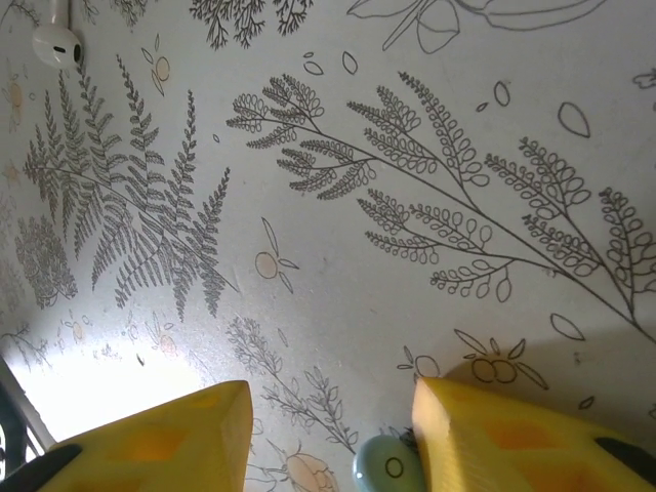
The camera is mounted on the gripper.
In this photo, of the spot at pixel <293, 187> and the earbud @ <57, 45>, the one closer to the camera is the spot at pixel <293, 187>.
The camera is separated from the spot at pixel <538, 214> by 0.073 m.
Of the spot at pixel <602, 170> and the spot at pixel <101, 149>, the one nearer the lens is the spot at pixel <602, 170>.
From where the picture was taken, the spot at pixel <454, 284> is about 0.084 m away.
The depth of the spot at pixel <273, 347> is 0.120 m.
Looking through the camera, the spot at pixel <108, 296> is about 0.176 m away.
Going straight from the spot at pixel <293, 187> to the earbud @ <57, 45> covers 0.119 m.
